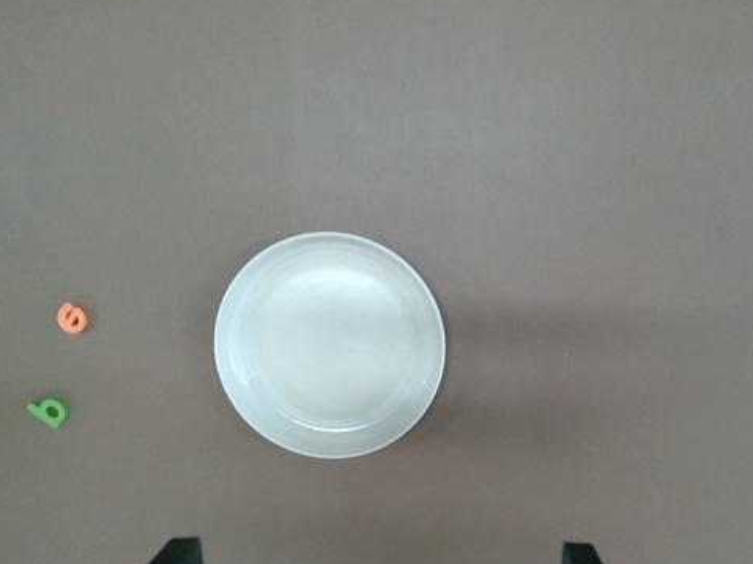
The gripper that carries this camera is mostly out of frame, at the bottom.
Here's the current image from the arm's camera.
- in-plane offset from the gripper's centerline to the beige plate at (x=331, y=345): 7.1 cm to the left, 0.5 cm up
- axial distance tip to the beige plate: 38.2 cm
